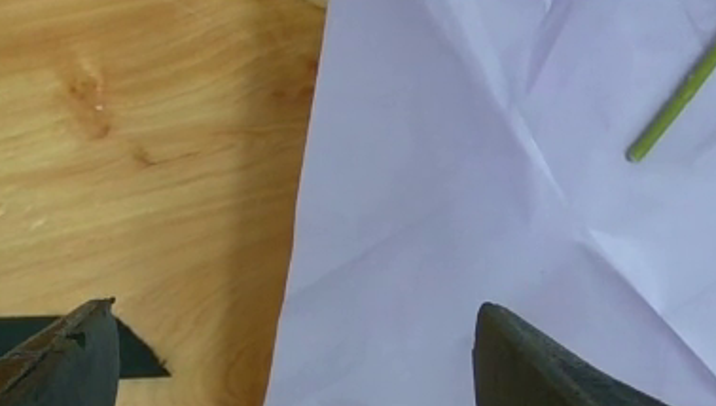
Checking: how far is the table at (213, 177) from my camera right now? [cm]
32.2 cm

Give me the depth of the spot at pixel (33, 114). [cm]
31.3 cm

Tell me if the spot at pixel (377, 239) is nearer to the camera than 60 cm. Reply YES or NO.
YES

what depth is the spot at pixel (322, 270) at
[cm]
27.9 cm

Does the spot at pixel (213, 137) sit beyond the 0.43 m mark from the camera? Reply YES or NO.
NO

